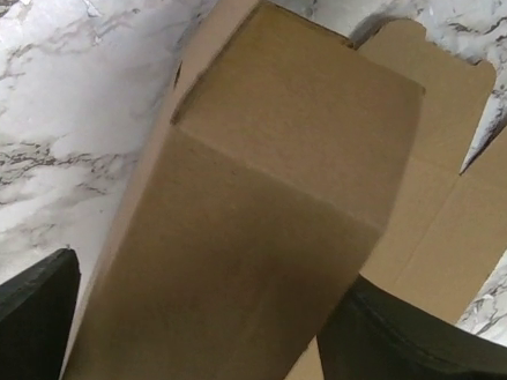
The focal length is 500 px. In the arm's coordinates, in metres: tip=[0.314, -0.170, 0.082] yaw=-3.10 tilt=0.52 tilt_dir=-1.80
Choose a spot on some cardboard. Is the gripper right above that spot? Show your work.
Cardboard: at (461, 214)
Spot straight below the gripper: (191, 259)
Gap right in the picture ≈ 0.137 m
Gap up in the picture ≈ -0.024 m (as if seen from straight overhead; perspective puts the point's pixel above the landing spot)
Picture right, in the arm's axes = (cos(yaw), sin(yaw)) = (cos(-3.10), sin(-3.10)) = (-0.999, -0.042)
Picture up, in the arm's axes = (-sin(yaw), cos(yaw)) = (0.042, -0.999)
Move = gap right × picture right + gap up × picture up = 0.137 × (-0.999, -0.042) + (-0.024) × (0.042, -0.999) = (-0.138, 0.018) m
Target = tip + move = (0.314, -0.170) + (-0.138, 0.018) = (0.176, -0.152) m
Length of the move = √((-0.138)² + 0.018²) = 0.139 m
Lined up (within 0.02 m)? 0.139 ≥ 0.02, so no
